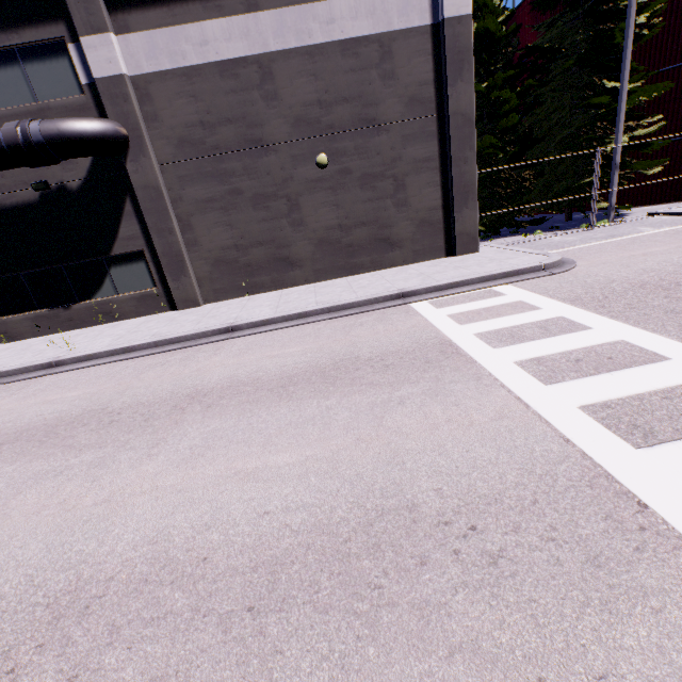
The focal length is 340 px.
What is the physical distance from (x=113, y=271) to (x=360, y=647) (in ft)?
46.8

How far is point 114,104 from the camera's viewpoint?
35.1 feet

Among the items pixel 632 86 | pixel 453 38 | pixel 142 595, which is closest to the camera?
pixel 142 595

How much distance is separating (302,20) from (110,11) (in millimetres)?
5655

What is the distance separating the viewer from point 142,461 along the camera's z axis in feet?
15.7

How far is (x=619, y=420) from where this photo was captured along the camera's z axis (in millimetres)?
3900

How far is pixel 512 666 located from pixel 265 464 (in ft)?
9.80

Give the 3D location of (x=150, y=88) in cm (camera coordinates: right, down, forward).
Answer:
(-604, -801, 1084)

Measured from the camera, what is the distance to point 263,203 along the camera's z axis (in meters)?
12.3

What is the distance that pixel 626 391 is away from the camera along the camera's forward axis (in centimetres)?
436

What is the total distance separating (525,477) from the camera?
3.39 metres

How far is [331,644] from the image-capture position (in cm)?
238

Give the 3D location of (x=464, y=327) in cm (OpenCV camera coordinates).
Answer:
(262, -28, 726)

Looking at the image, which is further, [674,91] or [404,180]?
[674,91]

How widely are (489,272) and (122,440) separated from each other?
32.3 feet

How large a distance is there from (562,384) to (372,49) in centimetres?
1205

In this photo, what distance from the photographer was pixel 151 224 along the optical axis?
11961 millimetres

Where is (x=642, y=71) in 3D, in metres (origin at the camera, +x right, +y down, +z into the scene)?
(14.64, -13.08, 16.58)

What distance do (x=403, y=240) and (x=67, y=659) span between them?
13.2m

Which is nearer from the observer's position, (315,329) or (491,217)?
(315,329)

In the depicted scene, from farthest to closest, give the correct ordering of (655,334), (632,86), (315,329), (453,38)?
(632,86)
(453,38)
(315,329)
(655,334)

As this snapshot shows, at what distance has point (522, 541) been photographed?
280 centimetres

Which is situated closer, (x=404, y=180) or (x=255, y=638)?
(x=255, y=638)
